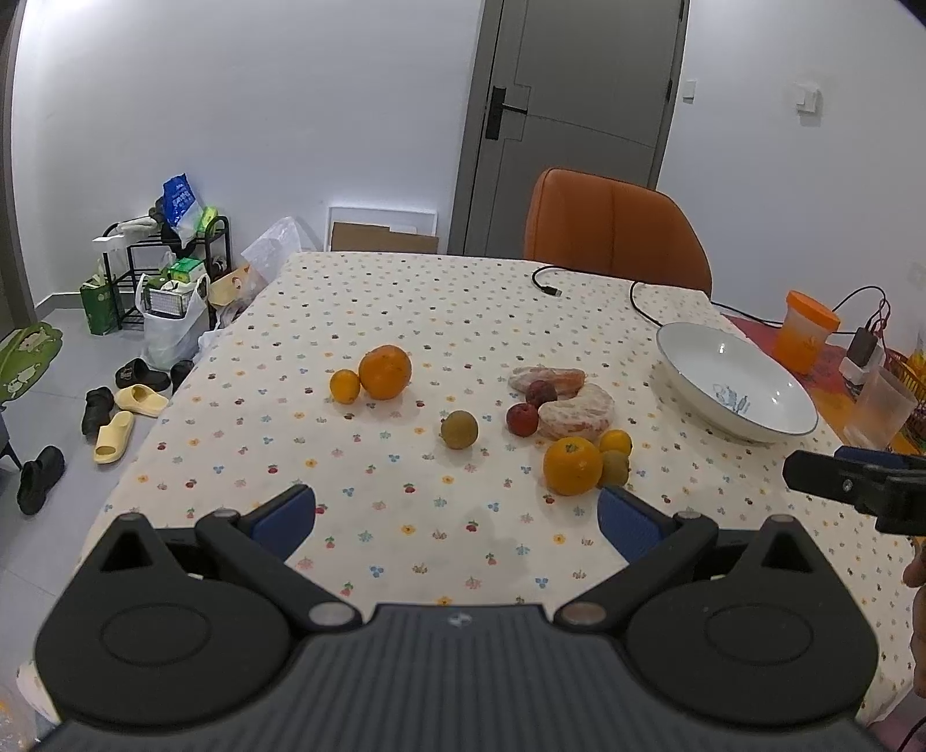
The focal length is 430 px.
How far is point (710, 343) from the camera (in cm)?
46.3
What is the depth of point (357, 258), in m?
0.59
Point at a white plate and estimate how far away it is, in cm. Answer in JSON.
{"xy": [728, 379], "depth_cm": 43.5}
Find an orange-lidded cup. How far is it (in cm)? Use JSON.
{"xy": [811, 322], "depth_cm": 48.0}
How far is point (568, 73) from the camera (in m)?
1.38
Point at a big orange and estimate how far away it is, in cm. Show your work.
Position in the image: (384, 369)
Opposite edges: (363, 387), (408, 357)
Apparent size = √((408 − 363)² + (387 − 357)²) = 54 px
Physical size ≈ 4.1 cm
Depth = focal length × physical size / apparent size = 430 × 4.1 / 54 = 32.6 cm
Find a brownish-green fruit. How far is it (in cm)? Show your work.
Position in the image: (458, 429)
Opposite edges: (459, 410), (459, 449)
Apparent size = 449 − 410 = 39 px
Physical size ≈ 2.6 cm
Depth = focal length × physical size / apparent size = 430 × 2.6 / 39 = 28.7 cm
